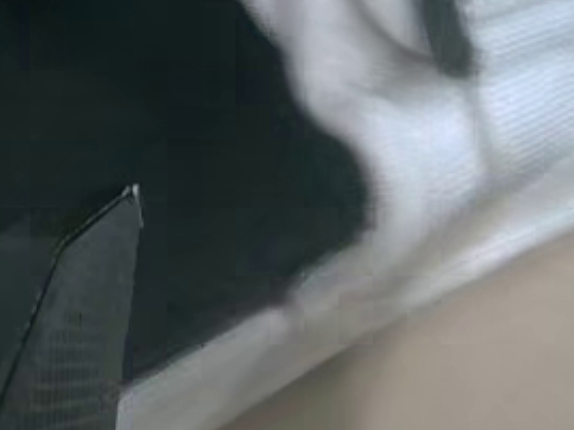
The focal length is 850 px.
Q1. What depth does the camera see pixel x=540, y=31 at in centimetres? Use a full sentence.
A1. Relative to the camera, pixel x=540, y=31 sits at a depth of 13.3 cm.

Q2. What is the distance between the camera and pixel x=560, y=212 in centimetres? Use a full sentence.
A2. Pixel x=560, y=212 has a depth from the camera of 15.4 cm.

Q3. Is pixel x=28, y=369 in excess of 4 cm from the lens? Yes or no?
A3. Yes.

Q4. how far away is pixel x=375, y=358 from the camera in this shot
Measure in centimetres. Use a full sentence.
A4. The distance between the camera and pixel x=375, y=358 comes out to 14.0 cm.

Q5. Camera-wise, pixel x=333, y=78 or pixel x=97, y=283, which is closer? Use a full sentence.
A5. Of pixel x=333, y=78 and pixel x=97, y=283, the camera is closer to pixel x=97, y=283.

